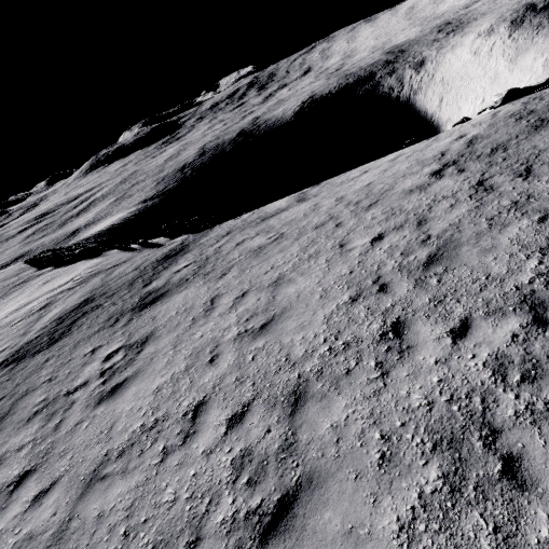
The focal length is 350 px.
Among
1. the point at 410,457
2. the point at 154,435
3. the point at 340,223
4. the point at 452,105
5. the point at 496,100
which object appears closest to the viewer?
the point at 410,457

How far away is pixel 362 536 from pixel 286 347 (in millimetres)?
3680

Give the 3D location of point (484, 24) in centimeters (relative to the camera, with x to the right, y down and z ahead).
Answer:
(4505, -5334, 7306)

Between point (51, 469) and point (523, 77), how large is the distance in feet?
256

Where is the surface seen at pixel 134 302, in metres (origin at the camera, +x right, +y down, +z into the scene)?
(-5.13, 1.05, 12.91)

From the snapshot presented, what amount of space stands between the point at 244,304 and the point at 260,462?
4.66 meters

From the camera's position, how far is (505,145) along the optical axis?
10689mm

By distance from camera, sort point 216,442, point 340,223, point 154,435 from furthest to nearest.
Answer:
point 340,223, point 154,435, point 216,442

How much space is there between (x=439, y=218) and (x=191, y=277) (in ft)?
27.3

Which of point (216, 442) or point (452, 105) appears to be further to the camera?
point (452, 105)

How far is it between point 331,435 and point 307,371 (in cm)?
142

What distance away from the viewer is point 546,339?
481 centimetres

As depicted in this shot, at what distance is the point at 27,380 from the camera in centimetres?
1121

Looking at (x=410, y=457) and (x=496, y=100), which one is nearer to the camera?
(x=410, y=457)

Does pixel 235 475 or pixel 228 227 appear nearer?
pixel 235 475

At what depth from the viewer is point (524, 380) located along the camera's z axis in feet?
14.7

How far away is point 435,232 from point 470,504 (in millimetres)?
6107

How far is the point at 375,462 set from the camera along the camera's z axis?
445cm

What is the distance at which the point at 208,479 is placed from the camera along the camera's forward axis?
5342mm

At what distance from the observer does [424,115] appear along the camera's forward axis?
7329cm

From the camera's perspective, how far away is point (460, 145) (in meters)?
12.3

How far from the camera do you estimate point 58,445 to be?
303 inches

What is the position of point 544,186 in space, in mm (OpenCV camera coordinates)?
(6386, -2083, 7946)
